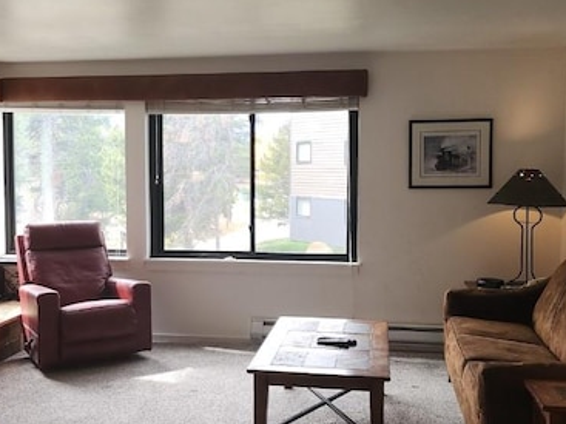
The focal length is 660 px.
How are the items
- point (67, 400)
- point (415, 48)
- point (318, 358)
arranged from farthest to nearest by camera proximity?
point (415, 48)
point (67, 400)
point (318, 358)

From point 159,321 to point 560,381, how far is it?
137 inches

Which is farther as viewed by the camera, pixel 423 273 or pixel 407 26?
pixel 423 273

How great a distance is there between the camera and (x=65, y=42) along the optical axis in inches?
180

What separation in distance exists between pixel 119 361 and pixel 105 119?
208cm

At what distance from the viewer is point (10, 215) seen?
5691 mm

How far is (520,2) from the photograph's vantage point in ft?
12.0

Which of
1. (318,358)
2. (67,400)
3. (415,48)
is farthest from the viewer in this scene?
(415,48)

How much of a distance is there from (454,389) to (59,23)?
10.8 ft

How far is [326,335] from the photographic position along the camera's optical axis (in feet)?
12.3

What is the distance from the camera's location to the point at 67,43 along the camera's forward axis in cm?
464

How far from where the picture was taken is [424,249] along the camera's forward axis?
206 inches

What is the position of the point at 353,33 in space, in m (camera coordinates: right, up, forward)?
(0.47, 1.19, 4.40)

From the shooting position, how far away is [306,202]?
545 centimetres

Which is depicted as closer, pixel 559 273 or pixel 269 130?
pixel 559 273

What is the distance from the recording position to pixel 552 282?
4.13 meters

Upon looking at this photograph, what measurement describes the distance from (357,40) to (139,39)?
1.52 meters

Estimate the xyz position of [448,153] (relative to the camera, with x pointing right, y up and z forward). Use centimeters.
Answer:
(125, 45, 514)

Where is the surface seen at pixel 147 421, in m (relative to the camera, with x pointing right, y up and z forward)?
(-0.75, -1.16, 3.60)

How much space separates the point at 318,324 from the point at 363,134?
1804 mm

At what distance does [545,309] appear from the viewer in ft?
13.1

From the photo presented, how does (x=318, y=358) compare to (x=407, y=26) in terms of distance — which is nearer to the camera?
(x=318, y=358)

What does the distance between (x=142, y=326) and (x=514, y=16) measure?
3201 mm
